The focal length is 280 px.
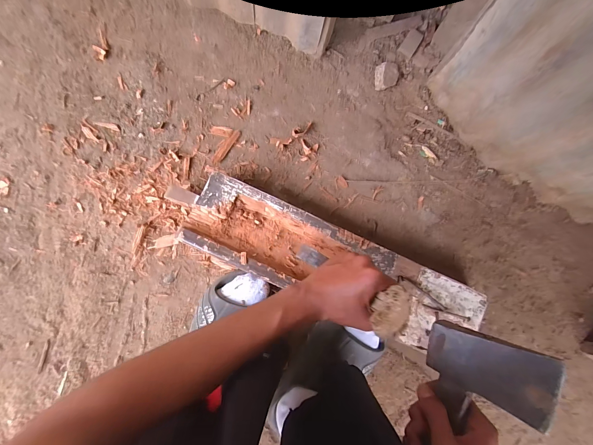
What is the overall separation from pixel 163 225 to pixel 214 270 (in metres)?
0.127

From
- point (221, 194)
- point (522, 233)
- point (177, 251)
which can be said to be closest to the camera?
point (221, 194)

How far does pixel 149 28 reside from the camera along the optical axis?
53.4 centimetres

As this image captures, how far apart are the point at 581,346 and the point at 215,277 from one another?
0.714 m

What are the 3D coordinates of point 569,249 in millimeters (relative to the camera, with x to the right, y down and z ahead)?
(552, 55, 564)

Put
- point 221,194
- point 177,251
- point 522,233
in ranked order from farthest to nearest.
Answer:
point 522,233 > point 177,251 > point 221,194

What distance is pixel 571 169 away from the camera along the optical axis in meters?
0.480

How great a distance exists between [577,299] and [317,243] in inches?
21.48

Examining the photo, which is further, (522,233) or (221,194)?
(522,233)

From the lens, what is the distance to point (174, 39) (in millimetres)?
537

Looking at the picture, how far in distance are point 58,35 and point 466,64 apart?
73.7 cm

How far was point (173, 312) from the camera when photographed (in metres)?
0.515

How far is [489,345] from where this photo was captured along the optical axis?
276 millimetres

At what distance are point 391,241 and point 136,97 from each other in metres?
0.562

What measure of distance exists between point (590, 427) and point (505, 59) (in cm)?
69.7

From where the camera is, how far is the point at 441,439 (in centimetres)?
27.7

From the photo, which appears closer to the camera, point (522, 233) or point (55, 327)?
point (55, 327)

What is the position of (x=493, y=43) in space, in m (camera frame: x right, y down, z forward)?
(0.291, -0.264, 0.413)

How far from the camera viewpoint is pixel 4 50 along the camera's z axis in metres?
0.508

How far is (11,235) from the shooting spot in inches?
19.53

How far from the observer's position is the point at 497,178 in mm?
582

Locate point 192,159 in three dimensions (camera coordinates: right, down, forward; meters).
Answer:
(-0.200, -0.121, 0.533)
